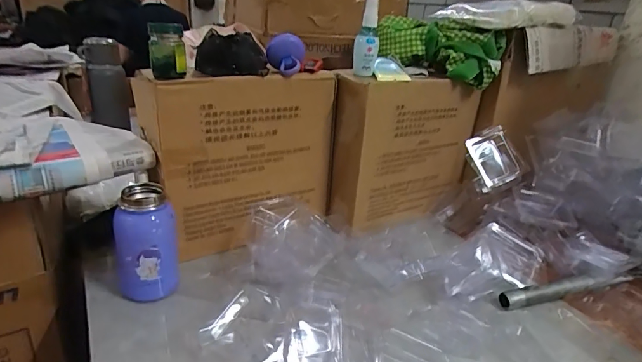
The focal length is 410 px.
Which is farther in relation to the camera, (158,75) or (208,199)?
(208,199)

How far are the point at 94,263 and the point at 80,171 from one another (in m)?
0.192

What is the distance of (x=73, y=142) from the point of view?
59.9 cm

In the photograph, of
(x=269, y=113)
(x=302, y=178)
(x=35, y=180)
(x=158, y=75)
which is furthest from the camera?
(x=302, y=178)

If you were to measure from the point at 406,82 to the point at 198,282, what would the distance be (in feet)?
1.455

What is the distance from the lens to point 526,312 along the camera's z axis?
56.8cm

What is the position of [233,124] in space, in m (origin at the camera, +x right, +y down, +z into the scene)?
(-0.127, -0.081, 0.589)

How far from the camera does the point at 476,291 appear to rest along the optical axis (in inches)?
22.82

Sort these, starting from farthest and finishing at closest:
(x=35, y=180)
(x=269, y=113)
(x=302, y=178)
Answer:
1. (x=302, y=178)
2. (x=269, y=113)
3. (x=35, y=180)

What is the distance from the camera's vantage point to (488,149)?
29.25 inches

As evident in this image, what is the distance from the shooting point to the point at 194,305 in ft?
1.783

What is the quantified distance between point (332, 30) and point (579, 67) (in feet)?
1.614

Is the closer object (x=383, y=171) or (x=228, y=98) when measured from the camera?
(x=228, y=98)

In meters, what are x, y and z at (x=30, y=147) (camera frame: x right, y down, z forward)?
(-0.386, -0.044, 0.540)

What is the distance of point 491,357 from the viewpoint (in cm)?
49.5

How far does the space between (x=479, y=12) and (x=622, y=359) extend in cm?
54.2

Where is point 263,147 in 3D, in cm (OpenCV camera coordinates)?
(-8.9, -5.2, 63.3)

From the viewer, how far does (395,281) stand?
1.929 feet

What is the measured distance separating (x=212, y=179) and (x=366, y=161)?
250 mm

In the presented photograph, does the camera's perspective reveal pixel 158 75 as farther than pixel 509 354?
Yes

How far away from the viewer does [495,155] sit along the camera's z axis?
75.6cm

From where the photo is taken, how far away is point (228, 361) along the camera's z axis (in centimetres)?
45.5

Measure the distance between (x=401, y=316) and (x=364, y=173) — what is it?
0.244 metres
